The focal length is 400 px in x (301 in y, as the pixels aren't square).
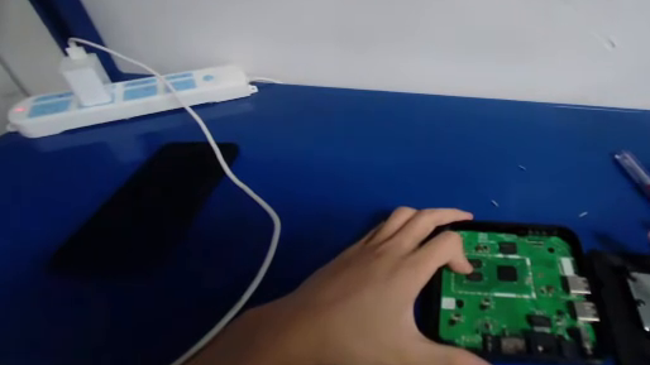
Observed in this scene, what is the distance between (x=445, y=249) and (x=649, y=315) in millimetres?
149

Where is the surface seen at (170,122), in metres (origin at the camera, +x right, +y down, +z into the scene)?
(-0.198, -0.109, 0.585)

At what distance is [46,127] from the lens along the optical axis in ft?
1.741

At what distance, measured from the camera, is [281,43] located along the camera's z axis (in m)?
0.517

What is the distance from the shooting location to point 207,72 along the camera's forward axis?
56.6 centimetres

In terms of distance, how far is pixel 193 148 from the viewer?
45.7 centimetres

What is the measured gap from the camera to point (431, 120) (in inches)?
21.83

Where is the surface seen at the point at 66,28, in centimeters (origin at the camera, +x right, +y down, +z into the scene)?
(-33.6, -26.5, 56.1)

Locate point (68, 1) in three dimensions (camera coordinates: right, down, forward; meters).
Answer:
(-0.327, -0.301, 0.530)

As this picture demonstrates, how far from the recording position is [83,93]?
51.4cm

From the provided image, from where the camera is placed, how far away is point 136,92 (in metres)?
0.550

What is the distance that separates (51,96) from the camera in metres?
0.557

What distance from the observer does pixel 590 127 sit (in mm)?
525
